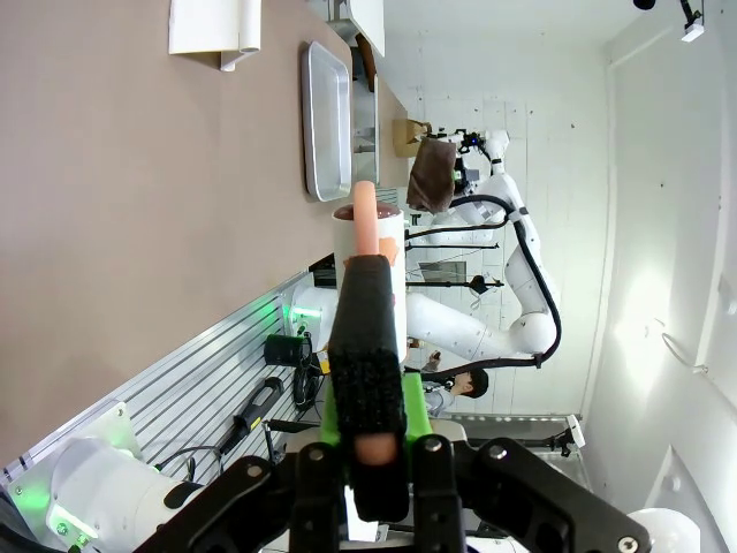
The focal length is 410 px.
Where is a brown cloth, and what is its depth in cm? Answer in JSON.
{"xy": [431, 177], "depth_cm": 85.4}
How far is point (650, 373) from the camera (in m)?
2.65
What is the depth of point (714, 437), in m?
1.67
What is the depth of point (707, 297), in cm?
187.9
